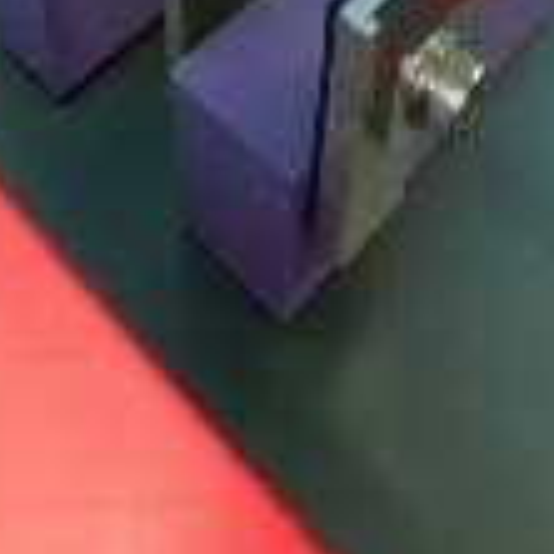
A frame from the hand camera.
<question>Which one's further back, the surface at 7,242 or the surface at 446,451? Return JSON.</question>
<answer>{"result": "surface at 446,451"}</answer>
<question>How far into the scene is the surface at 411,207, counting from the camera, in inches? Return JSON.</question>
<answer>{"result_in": 6.6}</answer>
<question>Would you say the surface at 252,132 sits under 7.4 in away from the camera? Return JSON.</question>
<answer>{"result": true}</answer>
